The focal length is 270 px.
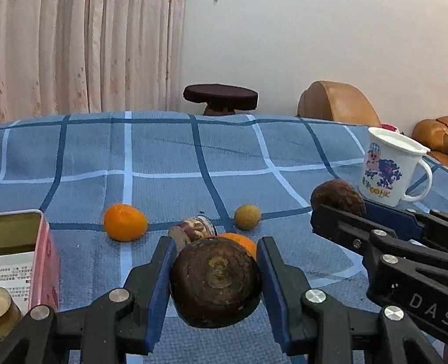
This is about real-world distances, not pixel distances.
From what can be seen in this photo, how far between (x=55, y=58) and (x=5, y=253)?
1.269 m

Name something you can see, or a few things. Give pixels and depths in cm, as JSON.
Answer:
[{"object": "dark round fruit", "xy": [216, 282], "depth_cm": 10.0}, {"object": "tabletop", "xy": [166, 153], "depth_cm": 38.3}, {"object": "tin", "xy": [47, 259], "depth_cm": 16.2}]

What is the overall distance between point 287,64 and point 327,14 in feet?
2.112

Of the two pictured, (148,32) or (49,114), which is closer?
(49,114)

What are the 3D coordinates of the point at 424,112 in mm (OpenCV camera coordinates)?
(2039, -677, 2118)

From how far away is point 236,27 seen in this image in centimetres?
225.9

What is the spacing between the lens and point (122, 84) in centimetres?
165.2

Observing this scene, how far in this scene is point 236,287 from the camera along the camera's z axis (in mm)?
100

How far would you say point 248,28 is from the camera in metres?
2.240

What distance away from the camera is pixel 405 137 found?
362 millimetres

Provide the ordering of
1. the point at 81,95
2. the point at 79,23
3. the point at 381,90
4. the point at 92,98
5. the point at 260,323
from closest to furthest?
1. the point at 260,323
2. the point at 79,23
3. the point at 81,95
4. the point at 92,98
5. the point at 381,90

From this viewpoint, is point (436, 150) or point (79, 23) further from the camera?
point (436, 150)

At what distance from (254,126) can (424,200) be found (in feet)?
1.034

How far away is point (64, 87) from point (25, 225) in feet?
4.269

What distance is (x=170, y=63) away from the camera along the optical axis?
2230 mm

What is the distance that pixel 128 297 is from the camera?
0.075 meters

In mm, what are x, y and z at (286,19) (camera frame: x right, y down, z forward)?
(591, -1485, 2122)

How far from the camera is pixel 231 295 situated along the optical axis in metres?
0.099
